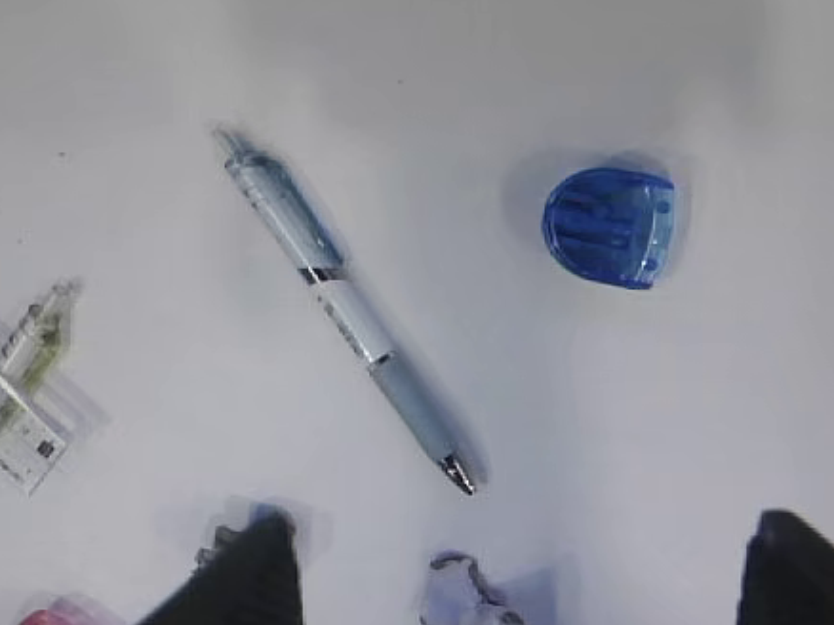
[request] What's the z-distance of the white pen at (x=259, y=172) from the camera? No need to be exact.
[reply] around 31 cm
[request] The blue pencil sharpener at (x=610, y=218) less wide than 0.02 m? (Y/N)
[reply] N
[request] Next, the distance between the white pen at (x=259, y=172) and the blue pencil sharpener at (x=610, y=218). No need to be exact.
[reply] around 12 cm
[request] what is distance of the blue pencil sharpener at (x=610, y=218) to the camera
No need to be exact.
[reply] around 30 cm
